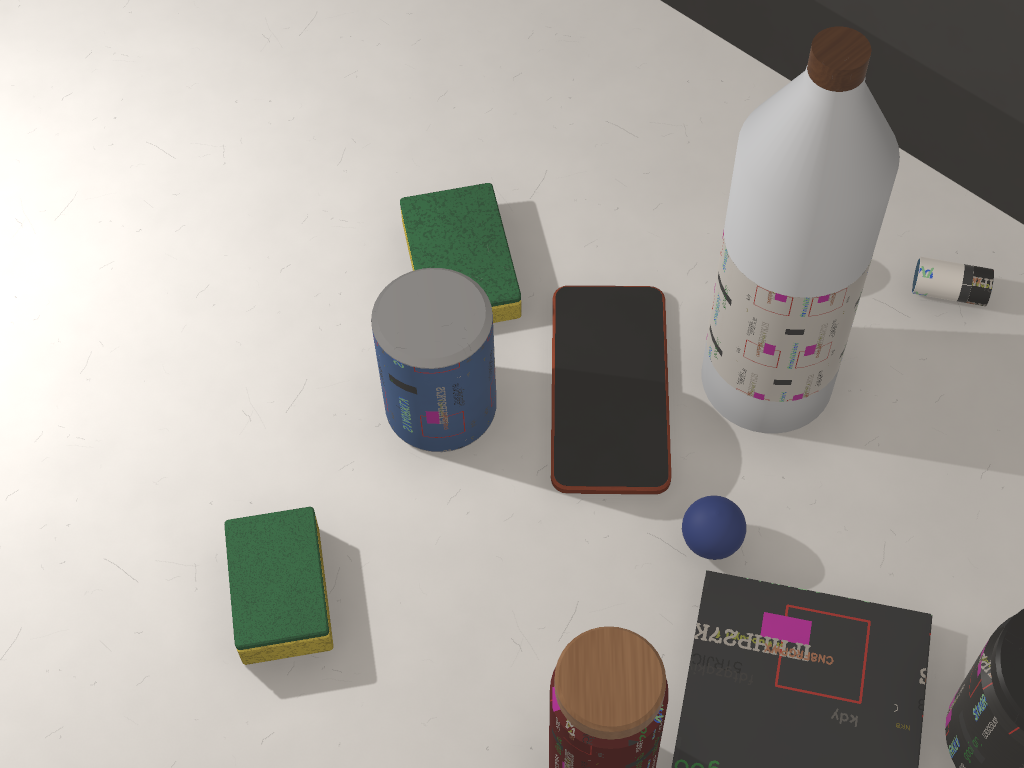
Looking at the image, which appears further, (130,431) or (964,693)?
(130,431)

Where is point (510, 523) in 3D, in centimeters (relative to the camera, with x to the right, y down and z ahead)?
(-0.1, 8.9, 100.9)

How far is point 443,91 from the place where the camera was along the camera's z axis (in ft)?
3.95

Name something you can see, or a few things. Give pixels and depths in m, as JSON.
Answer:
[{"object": "sponge", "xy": [277, 586], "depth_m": 0.956}, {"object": "phone", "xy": [610, 391], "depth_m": 1.050}]

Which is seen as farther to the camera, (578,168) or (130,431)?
(578,168)

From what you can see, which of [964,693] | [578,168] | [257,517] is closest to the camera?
[964,693]

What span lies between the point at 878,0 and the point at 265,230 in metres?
0.62

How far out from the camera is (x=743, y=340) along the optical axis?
96.6 centimetres

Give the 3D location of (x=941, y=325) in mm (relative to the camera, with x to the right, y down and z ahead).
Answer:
(294, -40, 1084)

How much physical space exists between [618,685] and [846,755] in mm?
192

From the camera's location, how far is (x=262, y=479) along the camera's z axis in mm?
1029

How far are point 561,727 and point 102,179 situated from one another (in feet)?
1.91

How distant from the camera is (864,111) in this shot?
822mm

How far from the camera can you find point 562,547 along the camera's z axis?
3.279 feet

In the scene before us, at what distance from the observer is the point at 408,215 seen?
1.11 meters

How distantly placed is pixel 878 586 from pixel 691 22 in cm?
48.9

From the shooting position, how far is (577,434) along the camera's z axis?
1033mm

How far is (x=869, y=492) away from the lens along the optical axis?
1.02m
